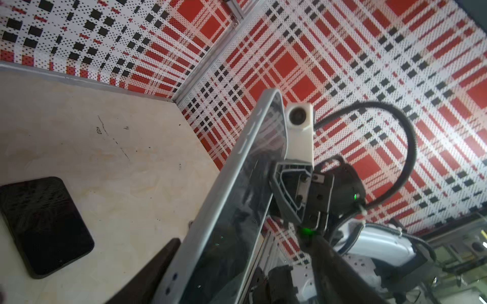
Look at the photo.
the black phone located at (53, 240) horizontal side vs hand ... left
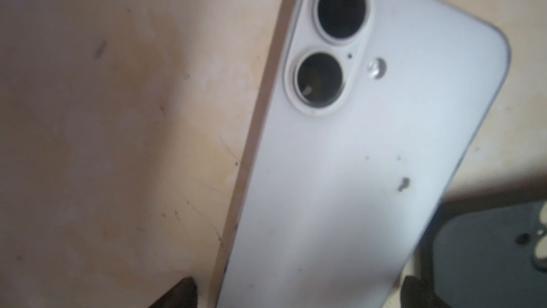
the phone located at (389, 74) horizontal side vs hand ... right
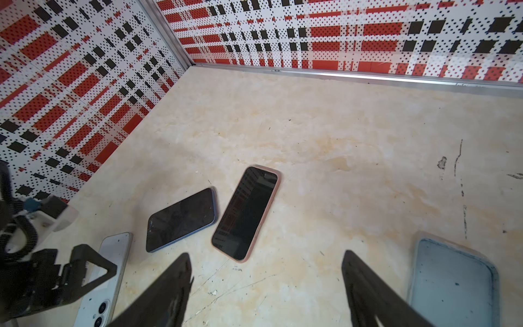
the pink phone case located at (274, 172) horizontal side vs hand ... right
